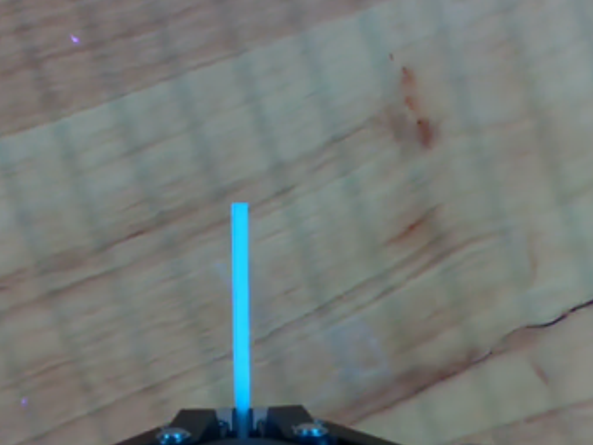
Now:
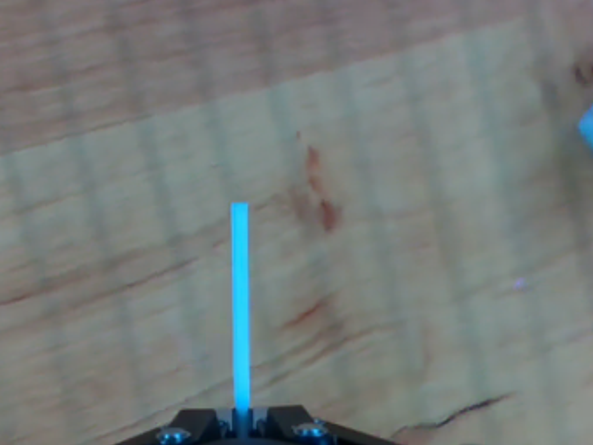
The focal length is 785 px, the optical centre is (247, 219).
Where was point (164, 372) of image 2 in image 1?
[279, 293]
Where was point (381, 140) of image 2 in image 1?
[474, 53]
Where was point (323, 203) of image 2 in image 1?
[420, 121]
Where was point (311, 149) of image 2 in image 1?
[405, 69]
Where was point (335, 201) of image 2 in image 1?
[432, 118]
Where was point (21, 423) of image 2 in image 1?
[151, 347]
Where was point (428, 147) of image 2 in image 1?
[522, 56]
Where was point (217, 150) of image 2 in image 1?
[313, 78]
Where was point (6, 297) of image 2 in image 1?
[127, 233]
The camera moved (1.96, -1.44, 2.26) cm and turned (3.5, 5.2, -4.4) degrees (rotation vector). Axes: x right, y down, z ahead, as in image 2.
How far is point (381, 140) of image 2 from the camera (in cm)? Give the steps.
Same point in image 1: (474, 53)
Lens distortion: small
With the camera's turn undone = (474, 53) rotated by (-3.5, -5.2, 4.4) degrees = (406, 120)
Parallax in x = 406 - 381 = 25 px
Pixels from centre = 406 - 247 = 159 px
Depth = (focal length * move right - pixels from centre * move ahead) / parallax = (785 * 1.96 - 159 * 2.26) / 25 = (1538.6 - 359.34) / 25 = 1179.26 / 25 = 47.2 cm
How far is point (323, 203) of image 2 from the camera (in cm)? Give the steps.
Same point in image 1: (420, 121)
Lens distortion: small
With the camera's turn undone = (420, 121) rotated by (-3.5, -5.2, 4.4) degrees = (351, 181)
Parallax in x = 351 - 323 = 28 px
Pixels from centre = 351 - 247 = 104 px
Depth = (focal length * move right - pixels from centre * move ahead) / parallax = (785 * 1.96 - 104 * 2.26) / 28 = (1538.6 - 235.04) / 28 = 1303.56 / 28 = 46.6 cm
